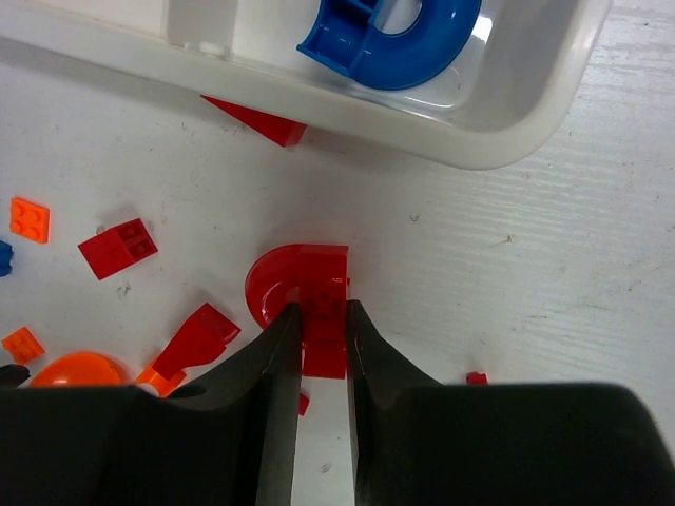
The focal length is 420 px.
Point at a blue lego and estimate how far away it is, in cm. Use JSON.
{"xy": [345, 41], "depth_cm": 11.7}
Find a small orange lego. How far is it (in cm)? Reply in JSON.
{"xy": [29, 221], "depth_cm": 17.7}
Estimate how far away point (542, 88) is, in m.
0.074
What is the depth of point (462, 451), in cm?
3.0
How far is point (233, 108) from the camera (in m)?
0.133
